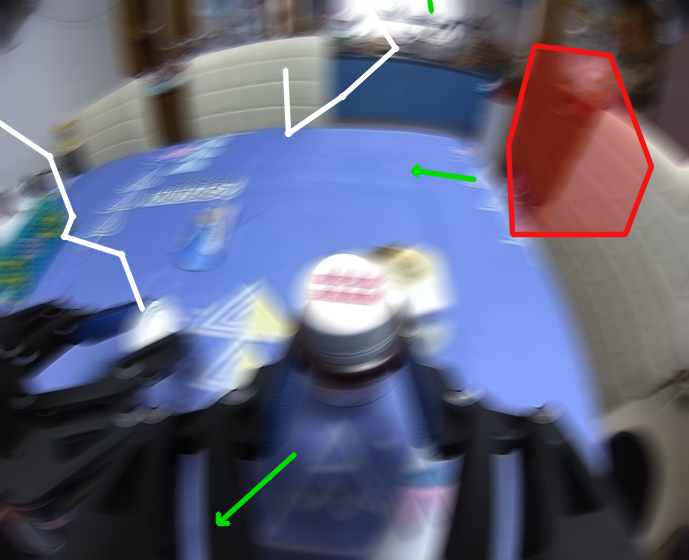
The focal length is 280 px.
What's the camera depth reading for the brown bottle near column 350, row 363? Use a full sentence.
From the lens, the brown bottle near column 350, row 363 is about 8.8 centimetres away.

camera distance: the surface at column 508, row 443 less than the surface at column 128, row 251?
yes

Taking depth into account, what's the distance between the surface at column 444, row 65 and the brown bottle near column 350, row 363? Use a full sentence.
The direct distance between the surface at column 444, row 65 and the brown bottle near column 350, row 363 works out to 309.7 centimetres.

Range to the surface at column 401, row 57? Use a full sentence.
The surface at column 401, row 57 sits 207.9 centimetres from the camera.

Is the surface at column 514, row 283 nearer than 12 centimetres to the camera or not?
no

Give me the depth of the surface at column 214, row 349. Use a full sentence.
The photo places the surface at column 214, row 349 at a depth of 19.7 centimetres.

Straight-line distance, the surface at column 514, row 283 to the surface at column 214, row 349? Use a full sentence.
The segment joining the surface at column 514, row 283 and the surface at column 214, row 349 has a length of 27.5 centimetres.

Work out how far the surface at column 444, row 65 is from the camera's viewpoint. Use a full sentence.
The range from the camera to the surface at column 444, row 65 is 204.8 centimetres.

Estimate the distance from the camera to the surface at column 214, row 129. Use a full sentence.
The camera sees the surface at column 214, row 129 at a depth of 61.6 centimetres.

